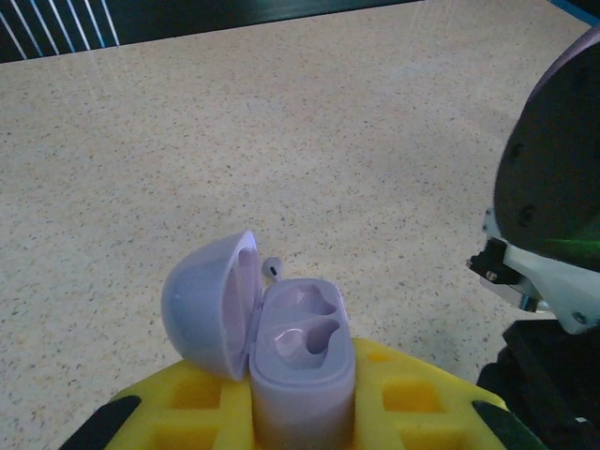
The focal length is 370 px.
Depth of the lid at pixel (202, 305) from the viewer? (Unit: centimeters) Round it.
It's about 6 cm away.
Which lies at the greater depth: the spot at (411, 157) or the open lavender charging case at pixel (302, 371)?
The more distant is the spot at (411, 157).
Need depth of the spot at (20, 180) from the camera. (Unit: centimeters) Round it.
It's roughly 34 cm from the lens.
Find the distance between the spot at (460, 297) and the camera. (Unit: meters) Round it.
That's 0.30 m.
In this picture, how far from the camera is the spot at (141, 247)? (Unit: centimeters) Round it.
31 cm, roughly.
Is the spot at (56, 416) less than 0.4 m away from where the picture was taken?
Yes
